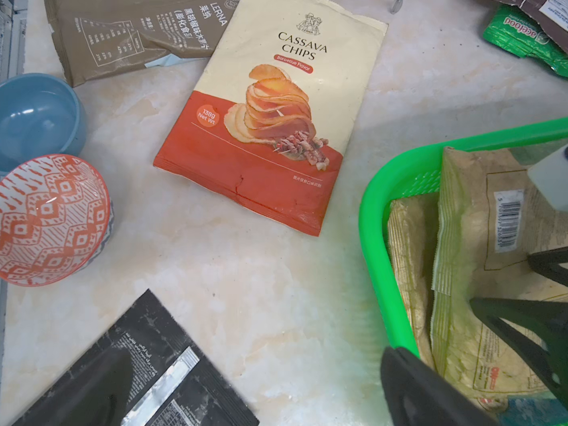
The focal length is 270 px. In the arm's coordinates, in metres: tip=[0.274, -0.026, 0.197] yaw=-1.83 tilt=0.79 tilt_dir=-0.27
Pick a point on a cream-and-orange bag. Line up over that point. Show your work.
Cream-and-orange bag: pixel (270, 106)
Going straight down, the gripper lands at: (245, 316)
Offset right in the picture ≈ 0.031 m
Offset up in the picture ≈ 0.214 m
Picture right, in the arm's axes = (cos(yaw), sin(yaw)) = (cos(-1.83), sin(-1.83)) = (-0.256, -0.967)
Picture up, in the arm's axes = (-sin(yaw), cos(yaw)) = (0.967, -0.256)
Move = offset right × picture right + offset up × picture up = 0.031 × (-0.256, -0.967) + 0.214 × (0.967, -0.256) = (0.199, -0.085) m
Target = tip + move = (0.274, -0.026) + (0.199, -0.085) = (0.473, -0.111) m
Length of the move = √(0.199² + (-0.085)²) = 0.216 m
Lined up before moving (within 0.02 m)? 0.216 ≥ 0.02, so no
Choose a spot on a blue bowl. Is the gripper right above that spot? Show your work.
Blue bowl: pixel (29, 122)
Going straight down, the gripper lands at: (245, 316)
Offset right in the picture ≈ -0.251 m
Offset up in the picture ≈ 0.199 m
Picture right, in the arm's axes = (cos(yaw), sin(yaw)) = (cos(-1.83), sin(-1.83)) = (-0.256, -0.967)
Picture up, in the arm's axes = (-sin(yaw), cos(yaw)) = (0.967, -0.256)
Move = offset right × picture right + offset up × picture up = -0.251 × (-0.256, -0.967) + 0.199 × (0.967, -0.256) = (0.257, 0.192) m
Target = tip + move = (0.274, -0.026) + (0.257, 0.192) = (0.531, 0.166) m
Length of the move = √(0.257² + 0.192²) = 0.321 m
Lined up (within 0.02 m)? 0.321 ≥ 0.02, so no
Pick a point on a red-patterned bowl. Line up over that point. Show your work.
Red-patterned bowl: pixel (46, 218)
Going straight down, the gripper lands at: (245, 316)
Offset right in the picture ≈ -0.202 m
Offset up in the picture ≈ 0.089 m
Picture right, in the arm's axes = (cos(yaw), sin(yaw)) = (cos(-1.83), sin(-1.83)) = (-0.256, -0.967)
Picture up, in the arm's axes = (-sin(yaw), cos(yaw)) = (0.967, -0.256)
Move = offset right × picture right + offset up × picture up = -0.202 × (-0.256, -0.967) + 0.089 × (0.967, -0.256) = (0.138, 0.173) m
Target = tip + move = (0.274, -0.026) + (0.138, 0.173) = (0.412, 0.147) m
Length of the move = √(0.138² + 0.173²) = 0.221 m
Lined up before moving (within 0.02 m)? 0.221 ≥ 0.02, so no
